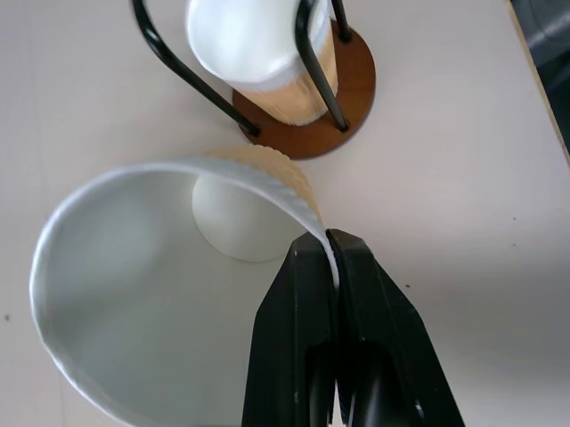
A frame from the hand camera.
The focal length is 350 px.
Comparing the point at 50,175 with the point at 507,102, the object at greater depth is the point at 50,175.
The camera is separated from the point at 382,131 by 23.9 centimeters.
The depth gap between the point at 440,105 and the farther point at 28,152 is 10.0 centimeters.
The distance separating the point at 382,131 and the point at 28,152 is roughly 32.4 centimeters.
The image puts the point at 24,14 at a depth of 34.7 centimeters.
The vector from the point at 440,105 to the point at 50,175 has a length of 33.3 centimeters.
